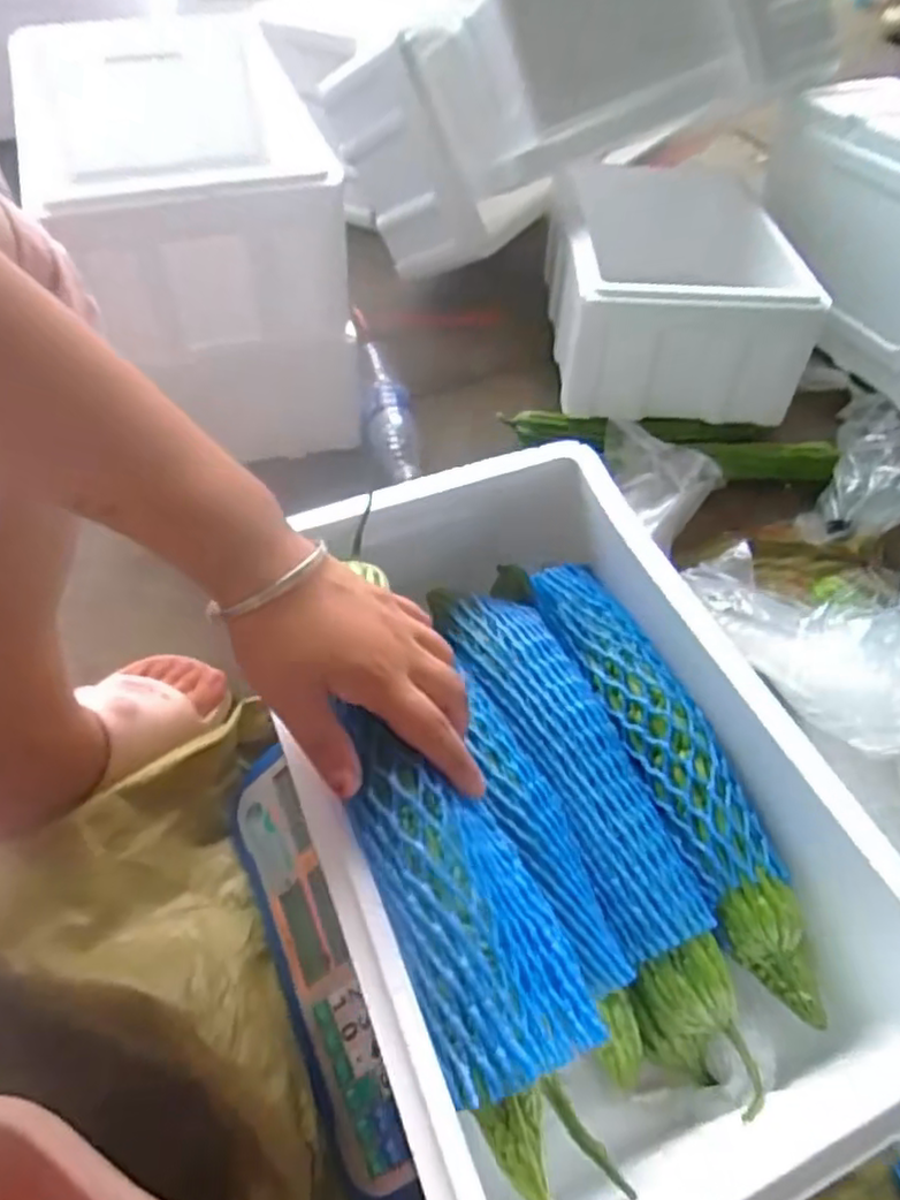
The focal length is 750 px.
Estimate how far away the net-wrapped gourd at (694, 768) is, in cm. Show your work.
Opposite edges: (566, 564), (825, 1024)
Real span ≈ 31.6 cm
Apparent span = √((825 − 566)² + (1024 − 564)²) = 528 px
Distance from the camera = focal length × real span ÷ apparent span = 750 × 31.6 ÷ 528 = 44.9 cm
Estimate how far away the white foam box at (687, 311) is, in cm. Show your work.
Opposite edges: (549, 297), (829, 297)
Real span ≈ 32.4 cm
Apparent span = 829 − 549 = 280 px
Distance from the camera = focal length × real span ÷ apparent span = 750 × 32.4 ÷ 280 = 86.8 cm
